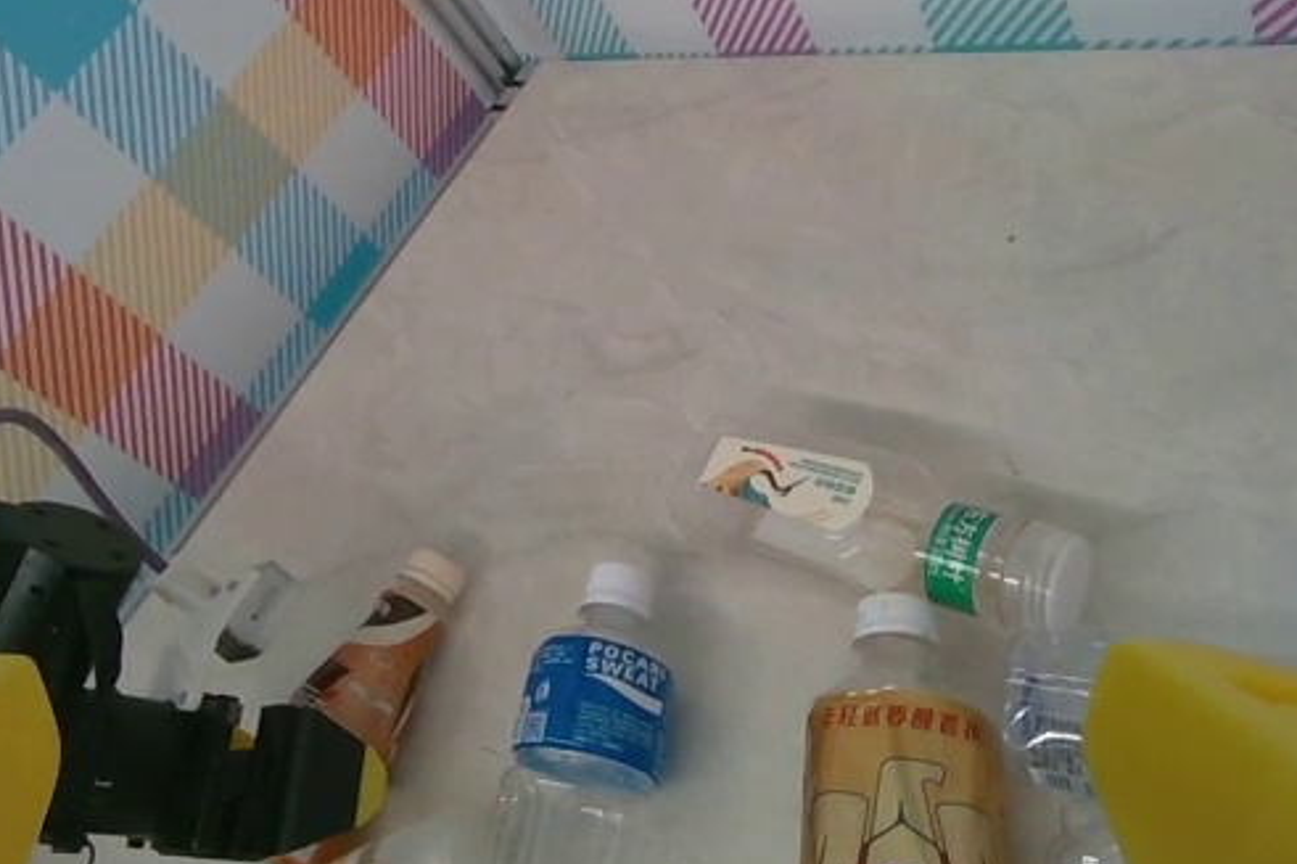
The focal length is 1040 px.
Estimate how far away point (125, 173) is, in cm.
76.3
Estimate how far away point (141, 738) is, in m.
0.43
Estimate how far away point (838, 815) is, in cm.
33.5
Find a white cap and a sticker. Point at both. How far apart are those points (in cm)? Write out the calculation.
White cap: pixel (886, 611), depth ≈ 38.7 cm
Sticker: pixel (814, 490), depth ≈ 41.9 cm
Offset across the image ≈ 4.4 cm
Depth offset = 41.9 - 38.7 = 3.2 cm
Straight-line distance = √(offset across the image² + depth offset²) = √(4.4² + 3.2²) = 5.4 cm
